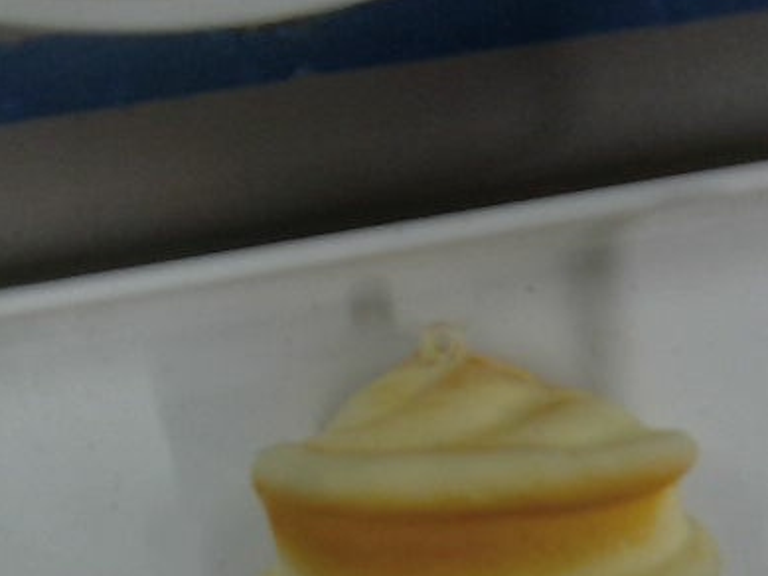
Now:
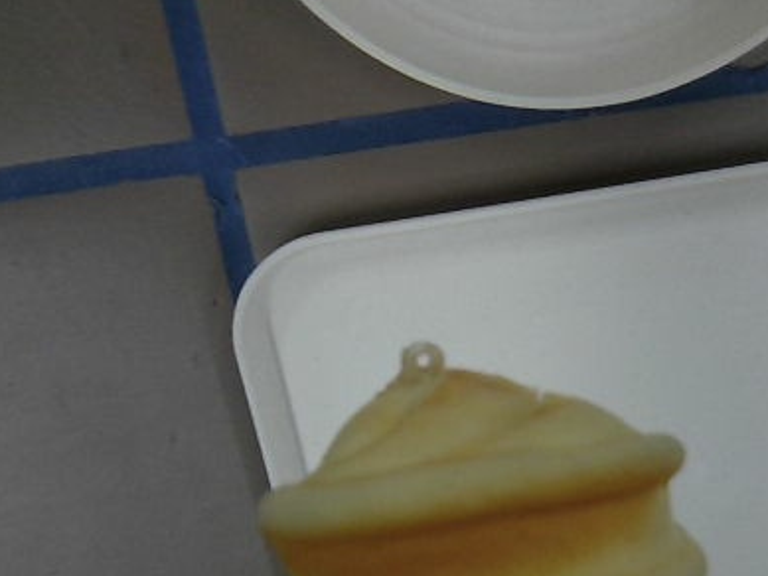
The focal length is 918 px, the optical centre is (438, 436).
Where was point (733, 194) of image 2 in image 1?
[636, 249]
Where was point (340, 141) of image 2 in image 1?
out of view
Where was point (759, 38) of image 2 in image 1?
out of view
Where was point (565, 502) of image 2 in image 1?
moved
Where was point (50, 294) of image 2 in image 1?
out of view
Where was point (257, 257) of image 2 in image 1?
out of view
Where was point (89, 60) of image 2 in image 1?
out of view
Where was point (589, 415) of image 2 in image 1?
moved
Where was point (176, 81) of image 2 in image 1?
out of view
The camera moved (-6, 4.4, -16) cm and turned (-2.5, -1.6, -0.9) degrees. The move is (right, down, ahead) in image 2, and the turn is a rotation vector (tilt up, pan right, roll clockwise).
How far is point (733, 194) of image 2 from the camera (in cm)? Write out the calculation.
Same point in image 1: (636, 249)
Lens distortion: small
Corrected for the turn = (636, 249) rotated by (2.5, 1.6, 0.9) degrees = (668, 209)
Parallax in x = 668 - 733 = -65 px
Pixels from centre = 668 - 438 = 230 px
Depth = (focal length · move right - pixels from centre · move ahead) / parallax = (918 · (-6) - 230 · (-16)) / (-65) = (-5508 - (-3680)) / (-65) = -1828 / (-65) = 28.1 cm
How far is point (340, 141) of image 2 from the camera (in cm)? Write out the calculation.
Same point in image 1: out of view, so can't triangulate
Depth by eye ≈ 28.2 cm
